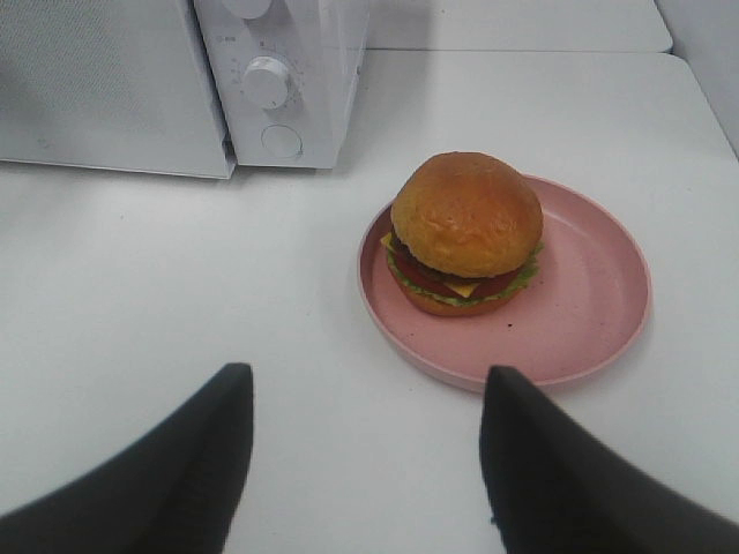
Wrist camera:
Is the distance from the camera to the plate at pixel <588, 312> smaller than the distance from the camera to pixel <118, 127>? Yep
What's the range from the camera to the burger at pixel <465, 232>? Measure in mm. ~357 mm
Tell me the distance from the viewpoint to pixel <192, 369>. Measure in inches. ~15.7 in
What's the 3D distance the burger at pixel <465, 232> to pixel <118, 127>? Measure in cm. ~31.8 cm
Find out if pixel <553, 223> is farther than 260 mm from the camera Yep
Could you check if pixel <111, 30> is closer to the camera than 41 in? Yep
